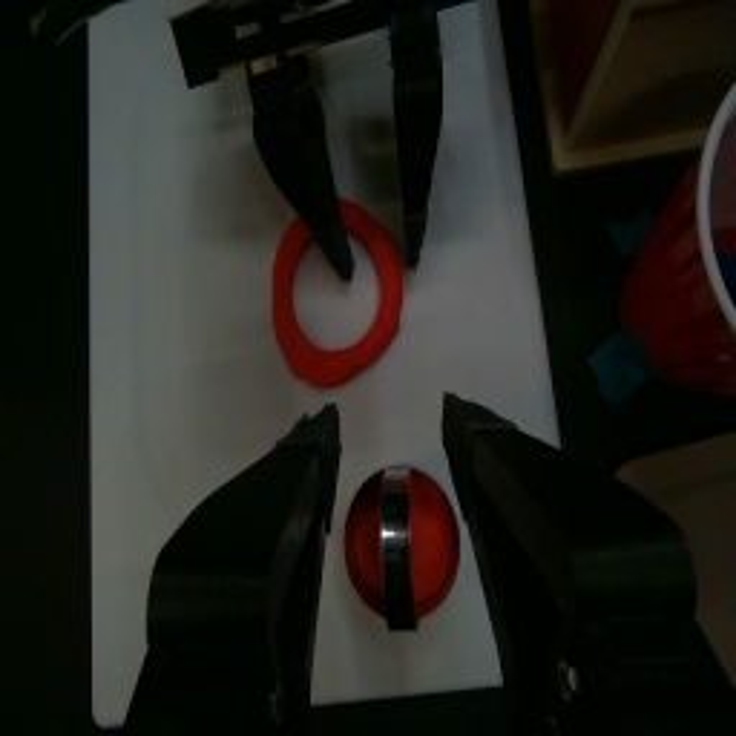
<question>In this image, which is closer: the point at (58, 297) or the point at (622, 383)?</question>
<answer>The point at (622, 383)</answer>
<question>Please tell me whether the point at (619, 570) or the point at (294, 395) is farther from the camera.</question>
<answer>The point at (294, 395)</answer>
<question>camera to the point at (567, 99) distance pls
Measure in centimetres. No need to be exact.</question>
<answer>22 cm</answer>
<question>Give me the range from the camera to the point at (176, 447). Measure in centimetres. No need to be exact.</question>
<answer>24 cm</answer>
